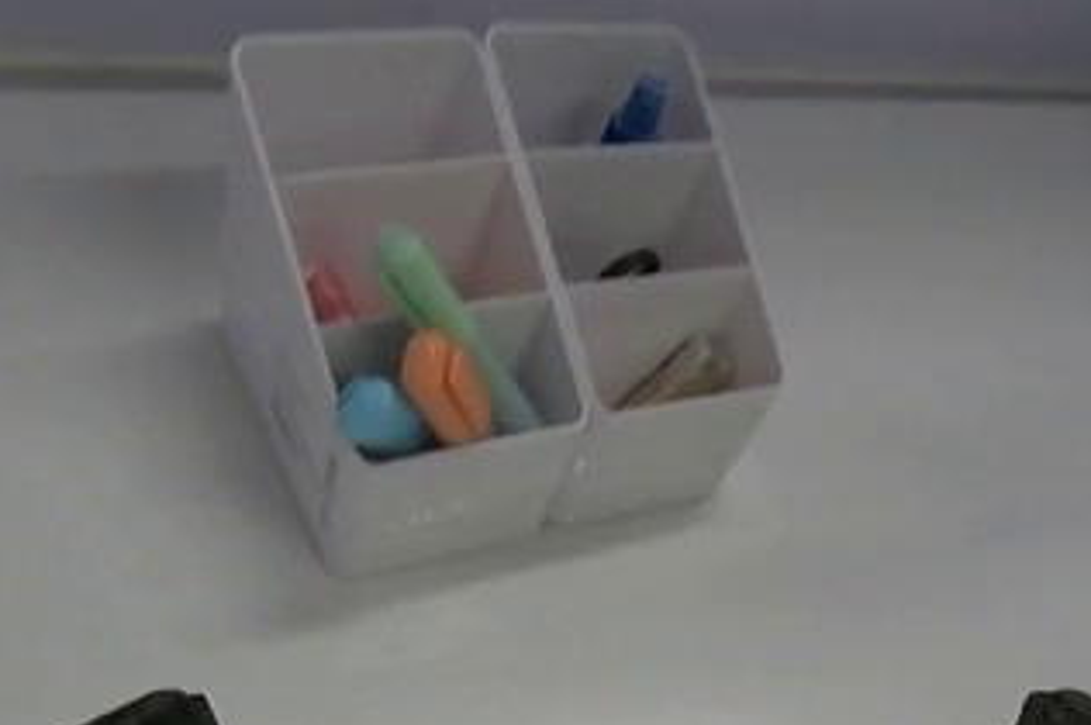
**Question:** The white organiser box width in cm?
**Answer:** 20.9 centimetres

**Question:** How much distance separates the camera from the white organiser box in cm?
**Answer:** 53.5 centimetres

